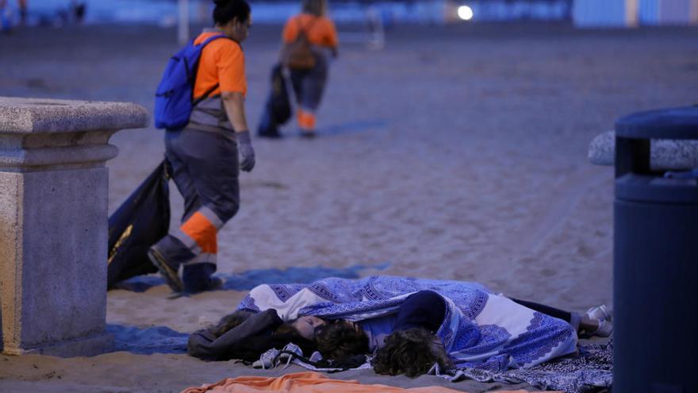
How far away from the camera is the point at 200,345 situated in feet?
34.3

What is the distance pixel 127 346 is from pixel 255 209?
8.68 metres

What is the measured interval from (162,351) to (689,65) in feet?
149

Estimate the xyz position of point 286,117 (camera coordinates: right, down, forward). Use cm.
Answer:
(-81, -102, 2989)

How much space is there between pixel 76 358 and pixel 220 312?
2501 millimetres

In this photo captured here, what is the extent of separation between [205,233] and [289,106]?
54.2 feet

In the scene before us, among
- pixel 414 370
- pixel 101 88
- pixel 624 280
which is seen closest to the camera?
pixel 624 280

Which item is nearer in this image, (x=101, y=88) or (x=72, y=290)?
(x=72, y=290)

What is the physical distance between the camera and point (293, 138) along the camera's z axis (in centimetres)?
3091

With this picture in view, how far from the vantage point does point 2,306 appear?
10.1 m

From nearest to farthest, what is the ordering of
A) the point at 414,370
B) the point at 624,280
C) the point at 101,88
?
1. the point at 624,280
2. the point at 414,370
3. the point at 101,88

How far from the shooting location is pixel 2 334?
33.4 ft

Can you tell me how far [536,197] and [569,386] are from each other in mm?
11638

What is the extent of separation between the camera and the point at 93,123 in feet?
33.4

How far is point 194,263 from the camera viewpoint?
13617 millimetres

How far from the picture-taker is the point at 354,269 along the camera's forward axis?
601 inches

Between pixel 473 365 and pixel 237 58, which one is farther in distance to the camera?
pixel 237 58

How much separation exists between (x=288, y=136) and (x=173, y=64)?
18064 mm

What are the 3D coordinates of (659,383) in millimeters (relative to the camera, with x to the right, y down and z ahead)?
(989, 596, 7312)

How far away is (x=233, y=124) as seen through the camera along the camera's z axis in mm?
13031

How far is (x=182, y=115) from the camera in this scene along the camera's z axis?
1326 centimetres

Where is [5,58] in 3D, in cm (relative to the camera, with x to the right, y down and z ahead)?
(-916, -369, 6131)
